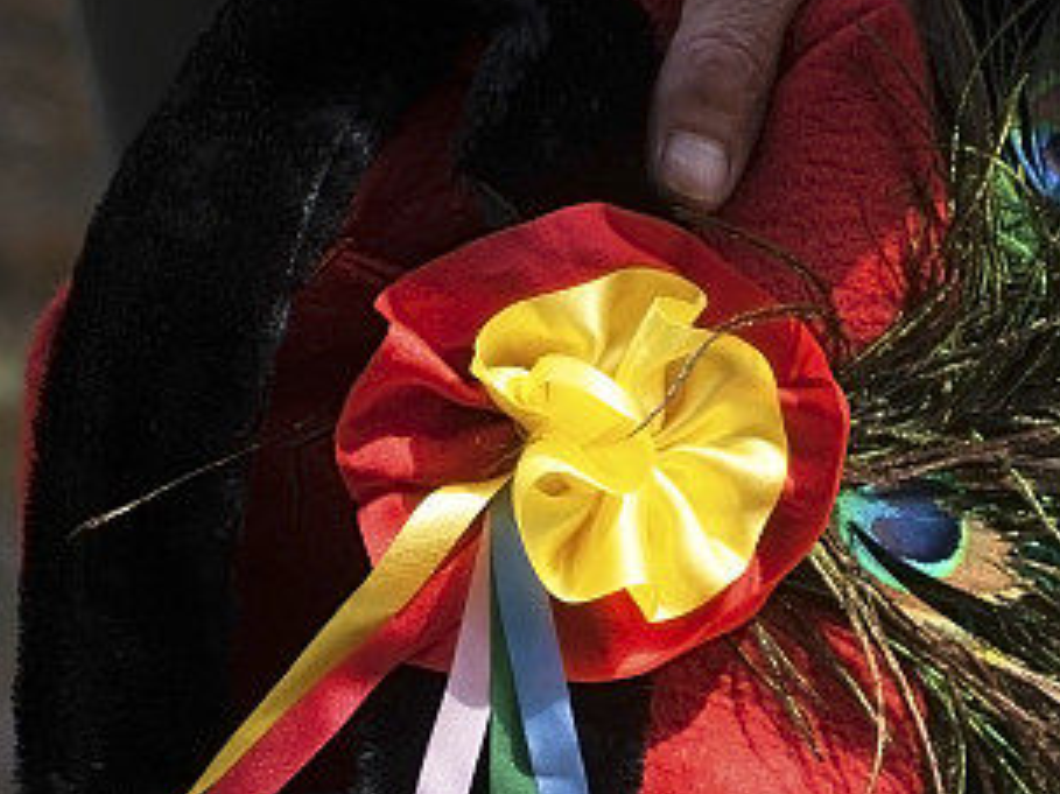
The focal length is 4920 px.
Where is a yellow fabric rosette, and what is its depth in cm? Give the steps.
Position in the image: (634, 438)
Endpoints: (575, 285), (697, 606)
Size in the image = √((697 - 575)² + (606 - 285)²) = 343 px
True size ≈ 8.5 cm
Distance from the camera = focal length · true size / size in the image = 4920 · 8.5 / 343 = 121.9 cm
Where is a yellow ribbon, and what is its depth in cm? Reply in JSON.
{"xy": [271, 708], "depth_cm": 120.4}
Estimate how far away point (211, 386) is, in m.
1.216
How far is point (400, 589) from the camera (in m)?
1.199
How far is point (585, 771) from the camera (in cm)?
122.1
